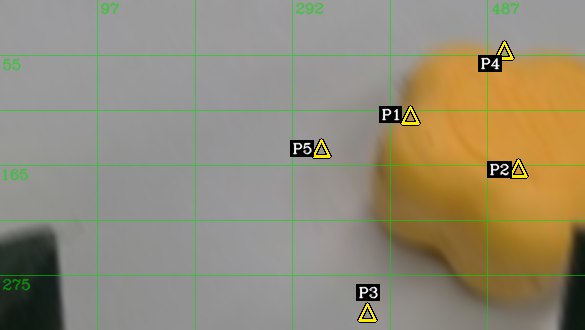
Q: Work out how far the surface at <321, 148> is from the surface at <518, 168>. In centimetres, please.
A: 6.1 cm
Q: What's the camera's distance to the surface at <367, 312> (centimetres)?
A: 17.3 cm
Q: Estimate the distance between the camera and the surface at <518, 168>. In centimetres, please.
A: 16.0 cm
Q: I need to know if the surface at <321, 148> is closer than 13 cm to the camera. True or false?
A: false
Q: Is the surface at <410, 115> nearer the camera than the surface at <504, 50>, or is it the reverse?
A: the surface at <410, 115>
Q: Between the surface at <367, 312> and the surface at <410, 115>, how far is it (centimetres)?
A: 4.8 cm
